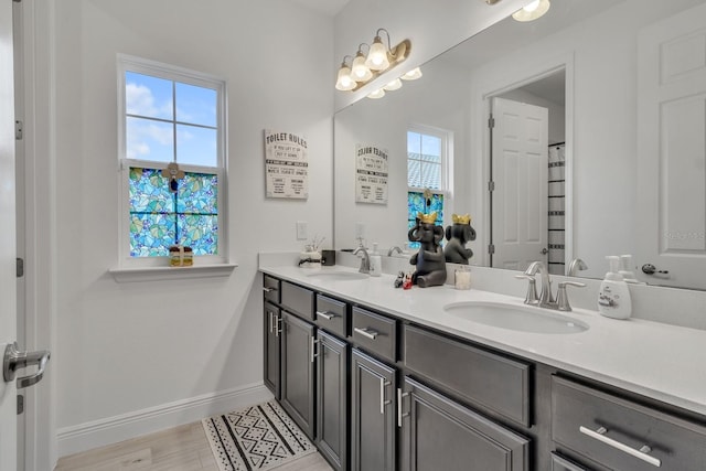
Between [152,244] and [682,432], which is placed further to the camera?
[152,244]

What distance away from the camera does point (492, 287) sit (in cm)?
155

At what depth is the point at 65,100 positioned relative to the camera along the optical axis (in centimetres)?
183

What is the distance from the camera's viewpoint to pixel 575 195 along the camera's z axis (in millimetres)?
1290

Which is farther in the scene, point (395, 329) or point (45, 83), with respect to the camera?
point (45, 83)

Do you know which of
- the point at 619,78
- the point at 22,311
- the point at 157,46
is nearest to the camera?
the point at 619,78

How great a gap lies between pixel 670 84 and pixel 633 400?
3.13ft

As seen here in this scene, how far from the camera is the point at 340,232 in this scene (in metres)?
2.65

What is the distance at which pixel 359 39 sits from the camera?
2426 millimetres

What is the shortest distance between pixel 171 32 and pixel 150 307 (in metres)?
1.66

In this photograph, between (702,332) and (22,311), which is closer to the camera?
(702,332)

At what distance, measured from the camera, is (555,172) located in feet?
4.44

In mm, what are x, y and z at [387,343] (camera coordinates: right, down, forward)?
(124, 385, 1242)

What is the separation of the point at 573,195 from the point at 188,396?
2.35 meters

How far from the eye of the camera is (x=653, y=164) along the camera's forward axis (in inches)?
42.3

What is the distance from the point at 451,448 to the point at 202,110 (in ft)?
7.52

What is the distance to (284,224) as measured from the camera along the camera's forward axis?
98.7 inches

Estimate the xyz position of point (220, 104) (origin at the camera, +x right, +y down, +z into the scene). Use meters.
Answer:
(-0.89, -0.88, 2.33)

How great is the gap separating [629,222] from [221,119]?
2261 mm

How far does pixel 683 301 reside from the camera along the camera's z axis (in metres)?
1.00

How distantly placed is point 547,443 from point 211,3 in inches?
109

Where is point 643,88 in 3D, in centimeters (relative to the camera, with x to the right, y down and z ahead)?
(91, -46, 110)

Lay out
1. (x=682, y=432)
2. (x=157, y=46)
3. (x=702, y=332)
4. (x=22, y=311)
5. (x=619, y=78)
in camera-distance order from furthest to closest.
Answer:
1. (x=157, y=46)
2. (x=22, y=311)
3. (x=619, y=78)
4. (x=702, y=332)
5. (x=682, y=432)
